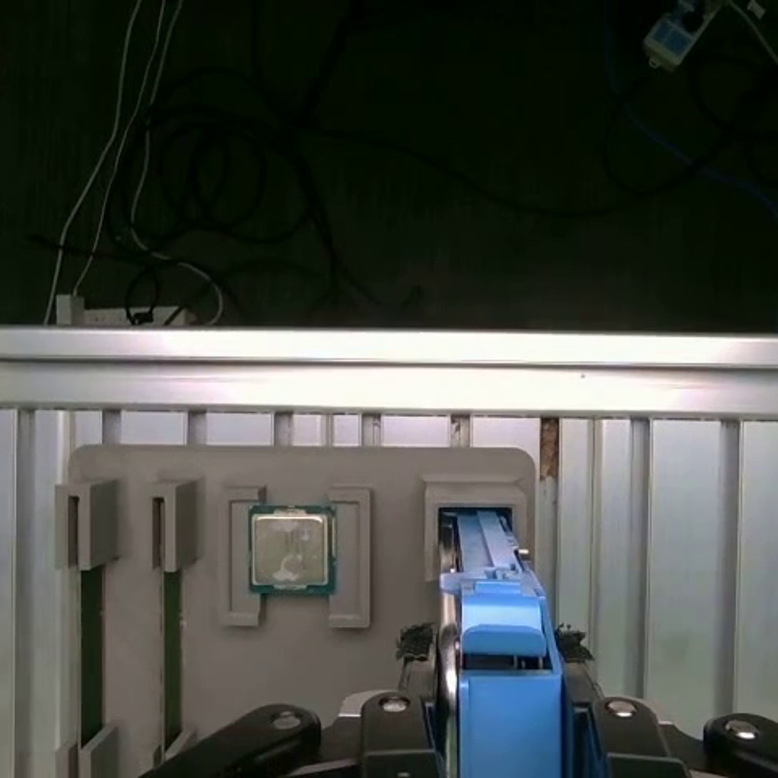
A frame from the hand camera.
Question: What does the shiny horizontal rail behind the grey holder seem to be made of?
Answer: Metal, likely aluminium

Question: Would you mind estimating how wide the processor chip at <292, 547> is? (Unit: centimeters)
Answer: It's about 3.6 cm across.

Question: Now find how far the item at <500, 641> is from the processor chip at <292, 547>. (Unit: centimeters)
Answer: About 15.3 cm.

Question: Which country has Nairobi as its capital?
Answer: Kenya

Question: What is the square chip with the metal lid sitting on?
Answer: The grey holder

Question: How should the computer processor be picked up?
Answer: Grip it gently by its edges and avoid touching the contacts underneath.

